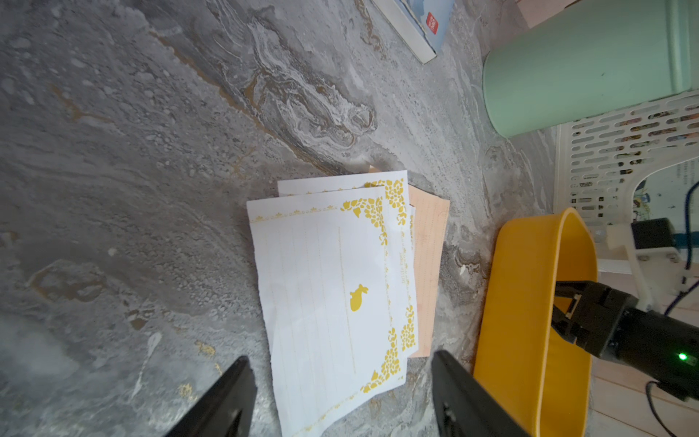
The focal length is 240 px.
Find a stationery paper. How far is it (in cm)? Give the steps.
Location: (321, 241)
Opposite edges: (316, 193), (347, 412)
Span in pixels = √((347 - 316)² + (412 - 193)²) = 221 px
Real span ≈ 14.2 cm
Distance = focal length · real span / span in pixels = 240 · 14.2 / 221 = 15.4 cm
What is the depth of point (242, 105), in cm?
14.0
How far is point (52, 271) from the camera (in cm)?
9.9
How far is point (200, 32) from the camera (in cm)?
12.9
